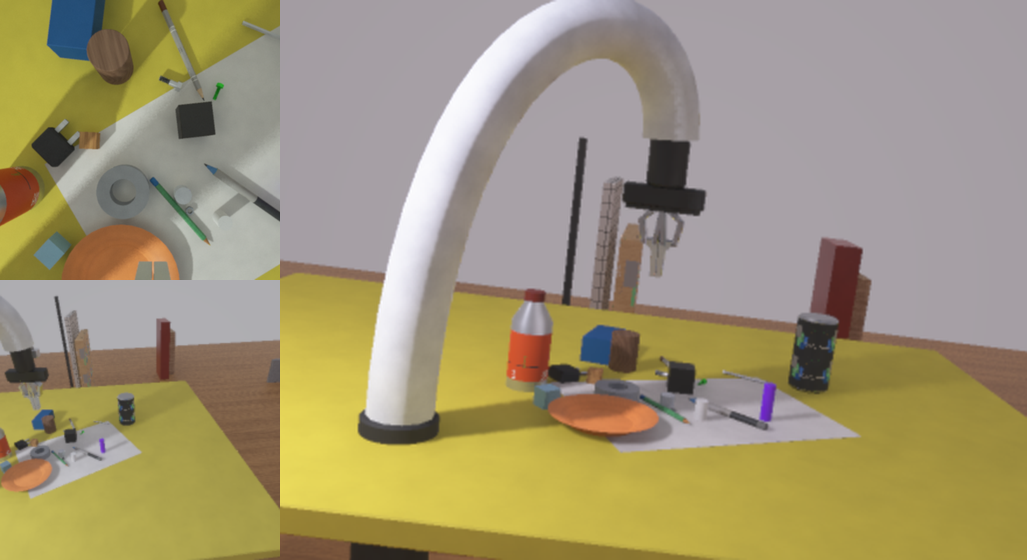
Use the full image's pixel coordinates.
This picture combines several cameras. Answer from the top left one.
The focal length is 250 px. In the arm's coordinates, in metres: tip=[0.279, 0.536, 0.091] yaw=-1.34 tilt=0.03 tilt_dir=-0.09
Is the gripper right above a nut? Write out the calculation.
Nut: pixel (190, 213)
Going straight down, the gripper lands at: (152, 200)
Offset right in the picture ≈ 0.049 m
Offset up in the picture ≈ -0.015 m
Picture right, in the arm's axes = (cos(yaw), sin(yaw)) = (cos(-1.34), sin(-1.34)) = (0.229, -0.973)
Picture up, in the arm's axes = (-sin(yaw), cos(yaw)) = (0.973, 0.229)
Move = offset right * picture right + offset up * picture up = 0.049 * (0.229, -0.973) + (-0.015) * (0.973, 0.229) = (-0.003, -0.051) m
Target = tip + move = (0.279, 0.536) + (-0.003, -0.051) = (0.276, 0.485) m
Length of the move = sqrt((-0.003)^2 + (-0.051)^2) = 0.051 m
Lined up (within 0.02 m)? 0.051 >= 0.02, so no
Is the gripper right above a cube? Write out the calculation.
Cube: pixel (89, 140)
Going straight down, the gripper lands at: (152, 200)
Offset right in the picture ≈ -0.078 m
Offset up in the picture ≈ 0.076 m
Picture right, in the arm's axes = (cos(yaw), sin(yaw)) = (cos(-1.34), sin(-1.34)) = (0.229, -0.973)
Picture up, in the arm's axes = (-sin(yaw), cos(yaw)) = (0.973, 0.229)
Move = offset right * picture right + offset up * picture up = -0.078 * (0.229, -0.973) + 0.076 * (0.973, 0.229) = (0.056, 0.093) m
Target = tip + move = (0.279, 0.536) + (0.056, 0.093) = (0.335, 0.629) m
Length of the move = sqrt(0.056^2 + 0.093^2) = 0.109 m
Lined up (within 0.02 m)? 0.109 >= 0.02, so no
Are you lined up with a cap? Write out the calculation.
Cap: pixel (182, 194)
Going straight down, the gripper lands at: (152, 200)
Offset right in the picture ≈ 0.037 m
Offset up in the picture ≈ 0.012 m
Picture right, in the arm's axes = (cos(yaw), sin(yaw)) = (cos(-1.34), sin(-1.34)) = (0.229, -0.973)
Picture up, in the arm's axes = (-sin(yaw), cos(yaw)) = (0.973, 0.229)
Move = offset right * picture right + offset up * picture up = 0.037 * (0.229, -0.973) + 0.012 * (0.973, 0.229) = (0.020, -0.033) m
Target = tip + move = (0.279, 0.536) + (0.020, -0.033) = (0.299, 0.503) m
Length of the move = sqrt(0.020^2 + (-0.033)^2) = 0.039 m
Lined up (within 0.02 m)? 0.039 >= 0.02, so no
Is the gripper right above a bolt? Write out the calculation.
Bolt: pixel (218, 87)
Going straight down, the gripper lands at: (152, 200)
Offset right in the picture ≈ 0.083 m
Offset up in the picture ≈ 0.147 m
Picture right, in the arm's axes = (cos(yaw), sin(yaw)) = (cos(-1.34), sin(-1.34)) = (0.229, -0.973)
Picture up, in the arm's axes = (-sin(yaw), cos(yaw)) = (0.973, 0.229)
Move = offset right * picture right + offset up * picture up = 0.083 * (0.229, -0.973) + 0.147 * (0.973, 0.229) = (0.162, -0.047) m
Target = tip + move = (0.279, 0.536) + (0.162, -0.047) = (0.441, 0.489) m
Length of the move = sqrt(0.162^2 + (-0.047)^2) = 0.169 m
Lined up (within 0.02 m)? 0.169 >= 0.02, so no
